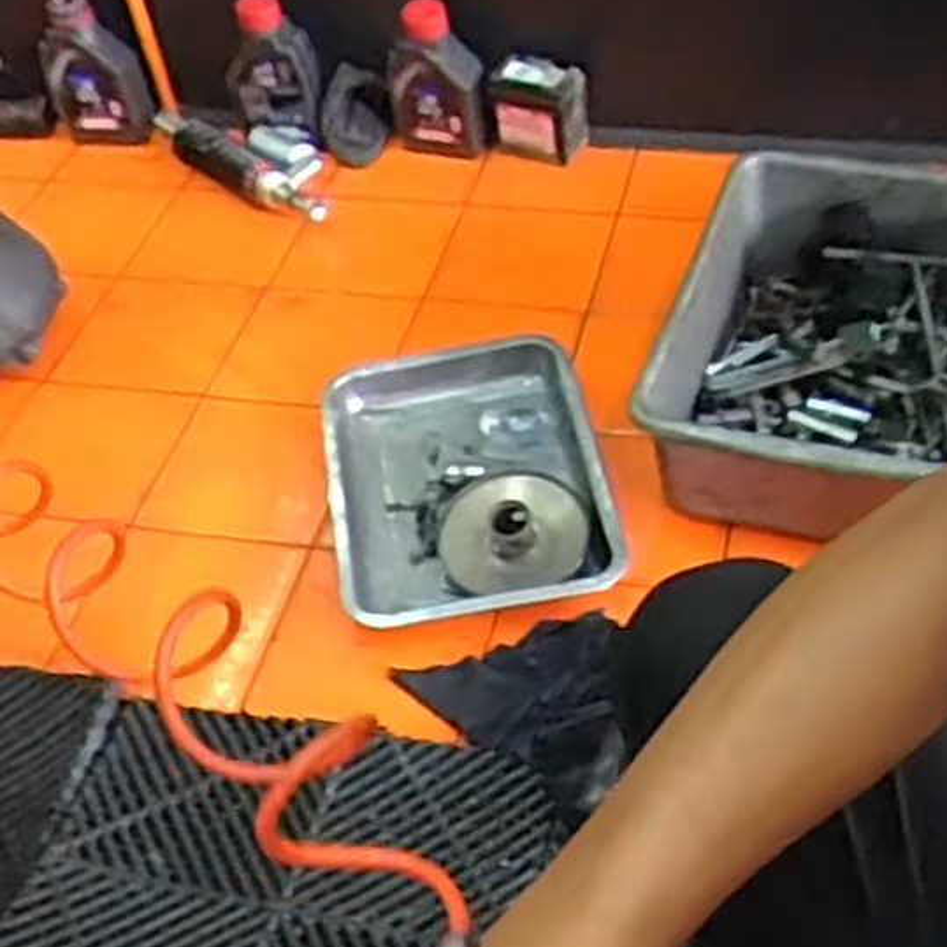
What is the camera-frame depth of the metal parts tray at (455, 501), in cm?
113.9
